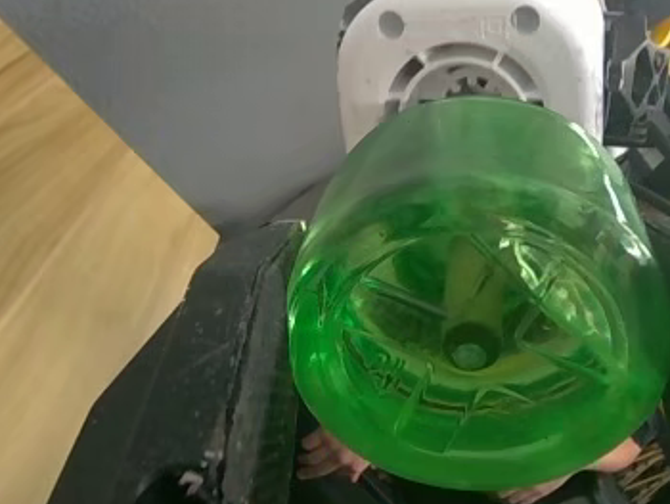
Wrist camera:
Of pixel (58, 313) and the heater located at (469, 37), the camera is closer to the heater located at (469, 37).
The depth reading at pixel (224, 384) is 0.066 metres.
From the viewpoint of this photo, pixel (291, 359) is 0.088 metres away.
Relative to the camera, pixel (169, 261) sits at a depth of 0.564 metres.
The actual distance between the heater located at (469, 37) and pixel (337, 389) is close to 0.078 metres.
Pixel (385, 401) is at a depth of 0.090 metres.
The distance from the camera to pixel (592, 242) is 0.077 metres.
